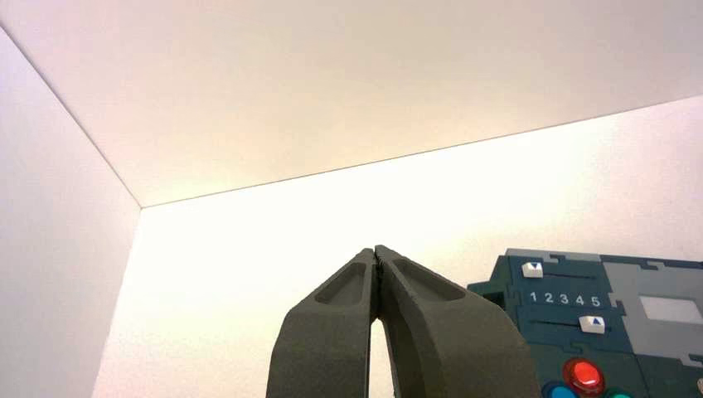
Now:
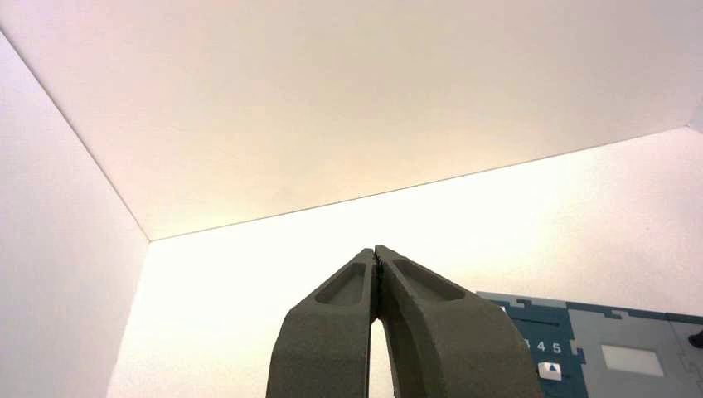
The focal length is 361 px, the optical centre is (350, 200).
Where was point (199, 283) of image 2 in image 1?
[196, 254]
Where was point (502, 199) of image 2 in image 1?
[514, 168]
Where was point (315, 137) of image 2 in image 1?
[316, 100]
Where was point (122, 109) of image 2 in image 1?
[103, 68]
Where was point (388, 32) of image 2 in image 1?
out of view
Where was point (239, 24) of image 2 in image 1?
out of view
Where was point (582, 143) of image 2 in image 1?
[601, 108]
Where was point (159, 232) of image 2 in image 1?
[153, 201]
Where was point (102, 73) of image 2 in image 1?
[77, 25]
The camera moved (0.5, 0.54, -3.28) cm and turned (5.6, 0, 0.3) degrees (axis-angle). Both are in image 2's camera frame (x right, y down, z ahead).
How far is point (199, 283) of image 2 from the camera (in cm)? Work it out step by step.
In image 1: (196, 254)
Lens distortion: small
Corrected for the turn = (196, 254) rotated by (-5.6, 0, -0.3) degrees = (193, 292)
Shift in y = 292 - 283 = 9 px, too small to triangulate
Depth by eye ≈ 58.7 cm
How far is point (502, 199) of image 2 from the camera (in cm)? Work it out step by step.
In image 1: (514, 168)
Lens distortion: small
Corrected for the turn = (514, 168) rotated by (-5.6, 0, -0.3) degrees = (513, 203)
Shift in x = 513 - 502 = 11 px
Pixels from centre = 513 - 350 = 163 px
Depth = (focal length · move right - pixels from centre · move ahead) / shift = (361 · 0.5 - 163 · (-3.28)) / 11 = (180.5 - (-534.64)) / 11 = 715.14 / 11 = 65.0 cm
